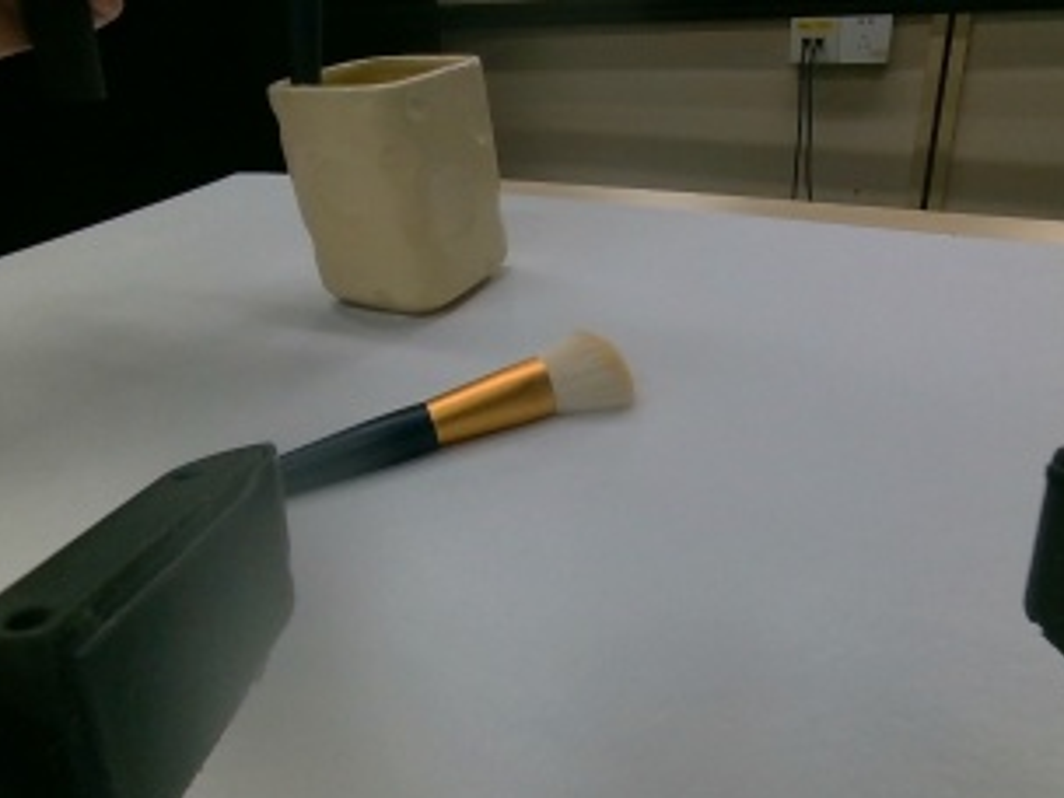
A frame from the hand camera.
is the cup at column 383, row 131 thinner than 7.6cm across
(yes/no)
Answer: No
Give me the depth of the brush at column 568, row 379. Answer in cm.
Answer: About 28.2cm
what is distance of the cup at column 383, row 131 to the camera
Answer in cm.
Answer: About 32.4cm
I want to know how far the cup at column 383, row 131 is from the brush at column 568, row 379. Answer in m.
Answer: About 0.141m
